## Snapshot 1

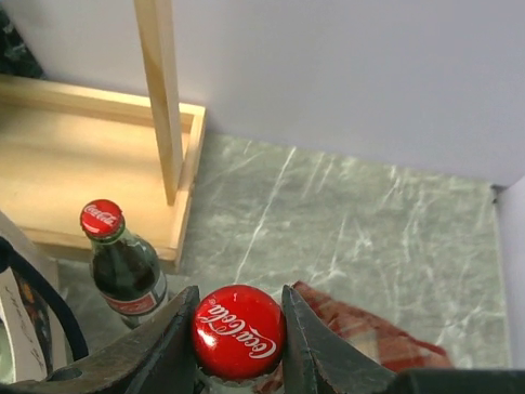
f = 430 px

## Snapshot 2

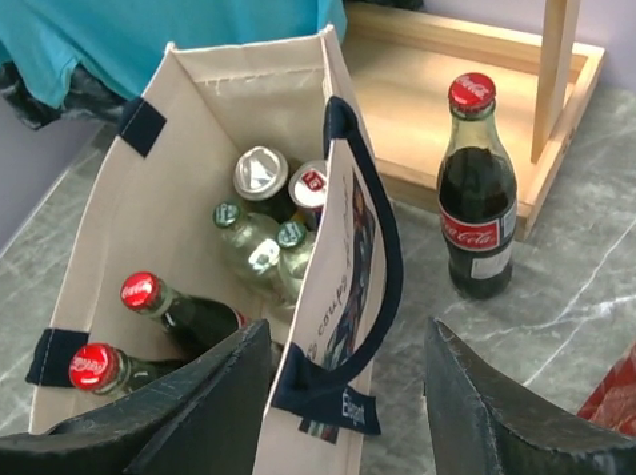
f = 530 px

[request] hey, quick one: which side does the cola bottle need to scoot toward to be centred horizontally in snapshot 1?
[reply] right
